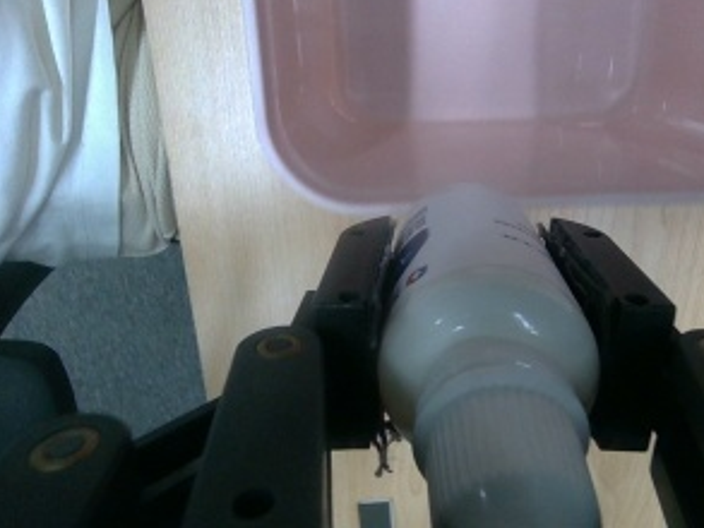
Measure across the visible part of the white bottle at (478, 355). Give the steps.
Actual size ≈ 3.0 cm
Opposite edges: (380, 357), (594, 354)
Apparent size = √((594 − 380)² + (357 − 354)²) = 214 px
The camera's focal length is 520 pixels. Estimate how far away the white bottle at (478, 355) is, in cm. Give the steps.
Distance from the camera = focal length × actual size ÷ apparent size = 520 × 3.0 ÷ 214 = 7.3 cm
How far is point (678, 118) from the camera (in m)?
0.237
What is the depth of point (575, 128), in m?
0.254
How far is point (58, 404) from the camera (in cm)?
29.5
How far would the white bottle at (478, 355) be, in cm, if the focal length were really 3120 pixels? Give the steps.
Distance from the camera = focal length × actual size ÷ apparent size = 3120 × 3.0 ÷ 214 = 43.7 cm
